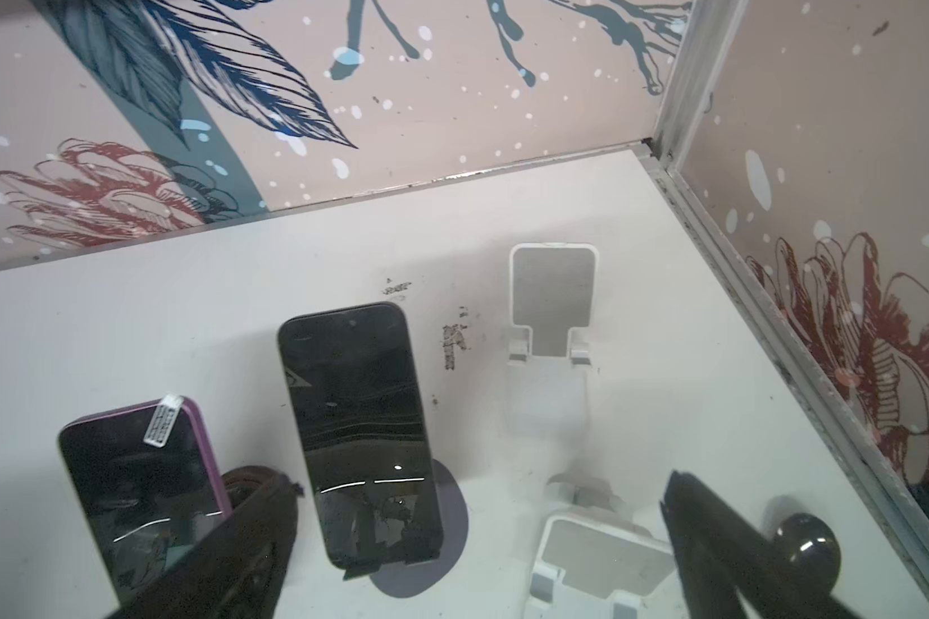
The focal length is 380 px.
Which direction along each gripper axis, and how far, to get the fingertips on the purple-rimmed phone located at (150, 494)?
Left by 19.2 cm / down by 11.8 cm / forward by 8.3 cm.
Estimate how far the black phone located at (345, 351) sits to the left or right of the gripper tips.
Left by 7.4 cm.
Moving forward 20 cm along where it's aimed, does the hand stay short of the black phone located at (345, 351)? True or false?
False.
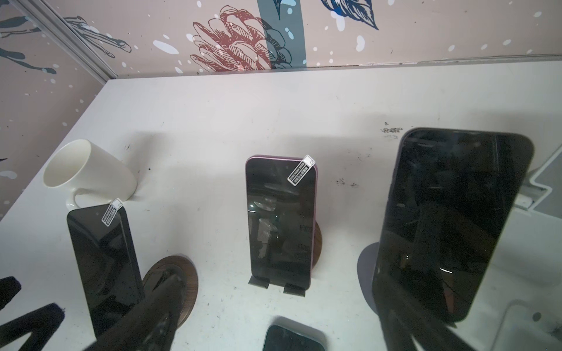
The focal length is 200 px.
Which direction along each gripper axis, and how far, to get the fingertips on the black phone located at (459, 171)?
Right by 12.4 cm / up by 2.8 cm / forward by 5.7 cm.
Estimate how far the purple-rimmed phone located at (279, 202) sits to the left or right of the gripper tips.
Right by 0.2 cm.
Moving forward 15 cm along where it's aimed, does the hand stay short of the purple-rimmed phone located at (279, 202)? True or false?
False.
